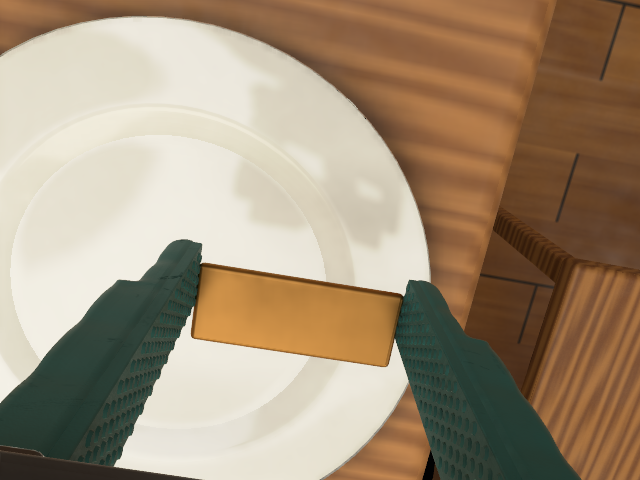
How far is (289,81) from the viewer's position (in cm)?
25.1

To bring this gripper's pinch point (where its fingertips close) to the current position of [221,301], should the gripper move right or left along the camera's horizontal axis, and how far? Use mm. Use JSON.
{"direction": "left", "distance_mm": 29}

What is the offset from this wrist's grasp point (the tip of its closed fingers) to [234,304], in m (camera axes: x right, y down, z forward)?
(-0.024, 0.005, -0.003)

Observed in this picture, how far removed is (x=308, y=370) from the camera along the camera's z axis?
29.9cm

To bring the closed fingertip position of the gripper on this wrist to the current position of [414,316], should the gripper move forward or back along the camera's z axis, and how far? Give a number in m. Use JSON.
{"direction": "back", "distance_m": 0.020}

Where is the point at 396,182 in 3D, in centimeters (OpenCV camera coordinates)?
(3.6, -2.7, 26.4)

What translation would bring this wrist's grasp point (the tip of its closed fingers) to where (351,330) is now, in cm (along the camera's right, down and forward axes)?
(1.8, 1.4, 0.1)

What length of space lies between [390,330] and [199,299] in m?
0.07

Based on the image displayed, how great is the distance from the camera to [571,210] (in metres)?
1.07

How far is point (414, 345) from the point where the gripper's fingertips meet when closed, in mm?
47

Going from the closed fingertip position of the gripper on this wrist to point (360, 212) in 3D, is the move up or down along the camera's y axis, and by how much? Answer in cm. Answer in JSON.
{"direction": "up", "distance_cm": 3.2}

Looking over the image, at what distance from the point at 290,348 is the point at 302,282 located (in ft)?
0.09

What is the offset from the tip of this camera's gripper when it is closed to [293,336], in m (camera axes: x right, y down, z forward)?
(-0.003, 0.017, 0.001)

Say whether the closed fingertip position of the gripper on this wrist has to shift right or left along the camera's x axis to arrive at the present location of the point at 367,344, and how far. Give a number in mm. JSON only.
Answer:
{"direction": "right", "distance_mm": 24}

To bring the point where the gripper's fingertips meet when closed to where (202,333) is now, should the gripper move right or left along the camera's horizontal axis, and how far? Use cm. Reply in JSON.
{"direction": "left", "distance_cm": 3.6}

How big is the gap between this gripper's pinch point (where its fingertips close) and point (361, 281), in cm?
7.7

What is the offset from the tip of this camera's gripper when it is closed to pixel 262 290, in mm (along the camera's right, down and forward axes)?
(-14, -1, -4)

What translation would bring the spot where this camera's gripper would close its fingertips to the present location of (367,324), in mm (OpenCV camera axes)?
(24, 12, 1)

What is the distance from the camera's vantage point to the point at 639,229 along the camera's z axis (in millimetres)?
1084
